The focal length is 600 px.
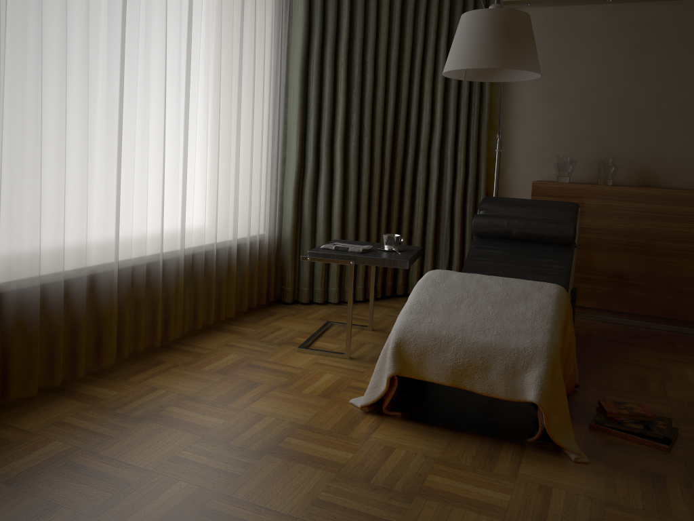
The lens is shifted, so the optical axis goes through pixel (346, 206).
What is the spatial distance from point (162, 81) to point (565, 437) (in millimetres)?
2255

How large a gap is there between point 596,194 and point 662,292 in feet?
2.41

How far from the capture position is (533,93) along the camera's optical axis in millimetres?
4465

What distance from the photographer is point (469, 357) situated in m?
2.18

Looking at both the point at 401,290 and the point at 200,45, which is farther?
the point at 401,290

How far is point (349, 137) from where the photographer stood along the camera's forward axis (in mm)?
4012

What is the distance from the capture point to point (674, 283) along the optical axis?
377 centimetres

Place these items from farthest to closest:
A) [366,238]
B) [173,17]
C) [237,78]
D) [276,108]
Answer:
[366,238] > [276,108] > [237,78] > [173,17]

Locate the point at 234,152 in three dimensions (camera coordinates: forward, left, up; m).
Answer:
(3.41, 0.64, 0.31)

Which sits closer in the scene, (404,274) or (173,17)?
(173,17)

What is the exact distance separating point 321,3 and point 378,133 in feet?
3.02

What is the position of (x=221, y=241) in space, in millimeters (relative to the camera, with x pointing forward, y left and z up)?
(3371, 704, -198)

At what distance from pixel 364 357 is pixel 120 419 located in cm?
123

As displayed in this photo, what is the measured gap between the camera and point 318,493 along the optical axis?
179cm

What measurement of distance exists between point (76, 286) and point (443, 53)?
2.88 m

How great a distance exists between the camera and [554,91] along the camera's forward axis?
440cm

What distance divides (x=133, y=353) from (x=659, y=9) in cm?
398

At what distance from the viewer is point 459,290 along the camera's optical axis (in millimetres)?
2482

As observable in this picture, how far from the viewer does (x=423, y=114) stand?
4247 millimetres

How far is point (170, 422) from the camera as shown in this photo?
2.20m

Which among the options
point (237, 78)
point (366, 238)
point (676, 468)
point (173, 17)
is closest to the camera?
point (676, 468)

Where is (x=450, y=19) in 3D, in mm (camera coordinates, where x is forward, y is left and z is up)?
(4267, -737, 1333)

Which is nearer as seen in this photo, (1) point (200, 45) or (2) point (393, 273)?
(1) point (200, 45)
